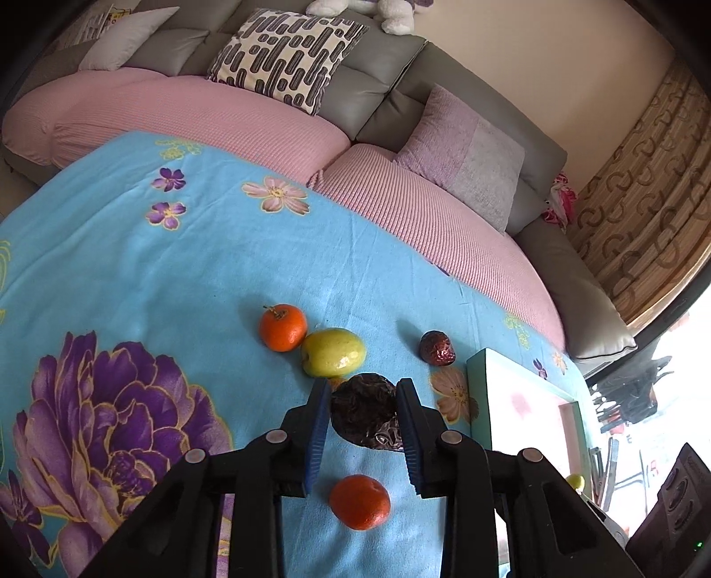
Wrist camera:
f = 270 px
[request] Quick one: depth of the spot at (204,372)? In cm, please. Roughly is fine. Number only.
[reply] 16
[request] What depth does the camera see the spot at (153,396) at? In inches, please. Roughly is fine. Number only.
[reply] 5
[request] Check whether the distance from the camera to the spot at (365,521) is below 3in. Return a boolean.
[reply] False
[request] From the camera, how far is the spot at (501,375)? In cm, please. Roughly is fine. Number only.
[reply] 31
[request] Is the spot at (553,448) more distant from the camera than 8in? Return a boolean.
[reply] True
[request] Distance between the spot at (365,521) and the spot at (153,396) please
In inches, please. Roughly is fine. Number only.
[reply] 6
